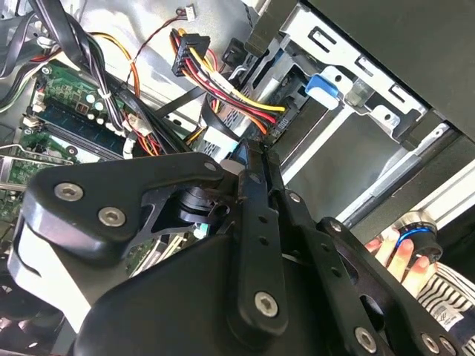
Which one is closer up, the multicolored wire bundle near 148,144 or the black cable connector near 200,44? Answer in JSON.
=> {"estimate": "black cable connector"}
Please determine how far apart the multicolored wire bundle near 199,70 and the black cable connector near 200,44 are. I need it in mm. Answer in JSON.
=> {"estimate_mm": 13}
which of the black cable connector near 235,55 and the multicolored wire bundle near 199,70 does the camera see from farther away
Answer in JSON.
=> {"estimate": "black cable connector"}
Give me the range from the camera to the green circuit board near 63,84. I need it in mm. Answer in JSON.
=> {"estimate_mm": 274}
